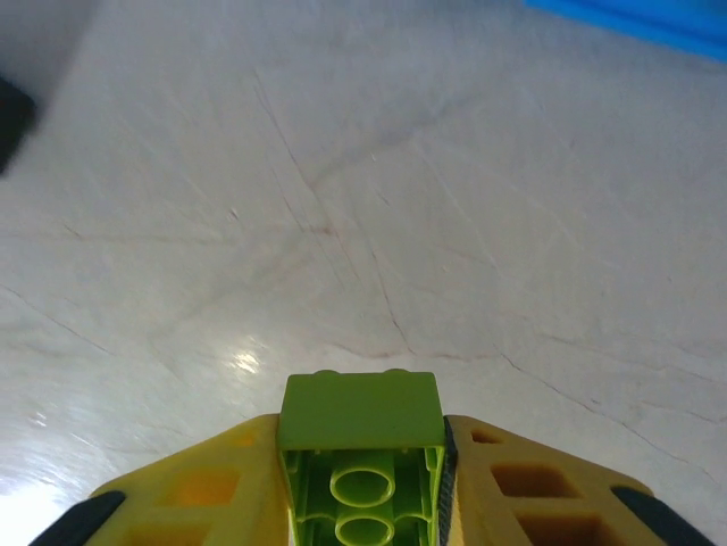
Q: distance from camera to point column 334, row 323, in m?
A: Looks like 0.173 m.
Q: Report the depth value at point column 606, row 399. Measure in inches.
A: That's 6.9 in.
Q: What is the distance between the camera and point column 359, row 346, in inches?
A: I'd estimate 6.9 in.
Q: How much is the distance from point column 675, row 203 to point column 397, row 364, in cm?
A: Looks like 11.3 cm.
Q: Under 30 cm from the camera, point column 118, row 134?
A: Yes.
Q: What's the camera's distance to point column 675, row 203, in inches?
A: Approximately 5.9 in.
